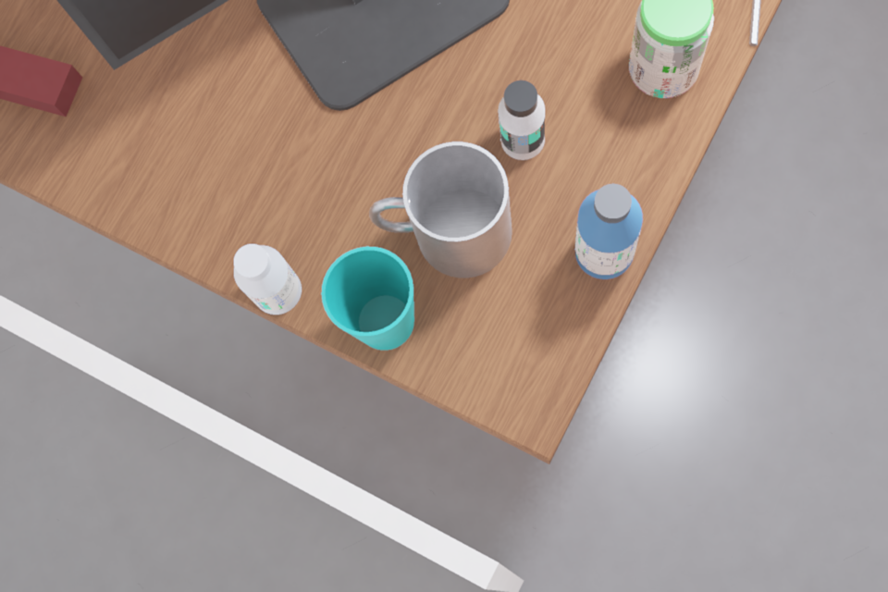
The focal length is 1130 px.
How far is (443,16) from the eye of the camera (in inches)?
43.97

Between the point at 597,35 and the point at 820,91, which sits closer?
the point at 597,35

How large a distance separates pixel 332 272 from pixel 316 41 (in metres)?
0.29

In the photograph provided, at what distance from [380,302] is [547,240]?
167 mm

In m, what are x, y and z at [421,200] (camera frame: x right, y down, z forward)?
(-0.021, -0.088, 1.037)

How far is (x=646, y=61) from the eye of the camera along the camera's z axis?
1025mm

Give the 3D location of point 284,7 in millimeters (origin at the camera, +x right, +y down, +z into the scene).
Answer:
(-161, -290, 1135)

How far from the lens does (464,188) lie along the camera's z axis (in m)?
1.07

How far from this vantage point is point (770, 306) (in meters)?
1.79

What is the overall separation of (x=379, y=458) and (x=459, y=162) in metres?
0.87

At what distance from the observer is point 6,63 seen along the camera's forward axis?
1.12 meters

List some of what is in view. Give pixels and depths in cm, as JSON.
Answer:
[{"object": "jar", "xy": [670, 44], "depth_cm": 98.1}, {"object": "mug", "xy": [454, 208], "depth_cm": 107.0}]

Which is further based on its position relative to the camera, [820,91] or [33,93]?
[820,91]

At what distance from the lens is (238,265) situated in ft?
3.19

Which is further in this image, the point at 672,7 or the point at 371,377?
the point at 371,377

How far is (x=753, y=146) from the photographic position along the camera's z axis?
1857mm

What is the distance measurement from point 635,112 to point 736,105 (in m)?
0.86

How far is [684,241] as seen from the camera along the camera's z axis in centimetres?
182.6
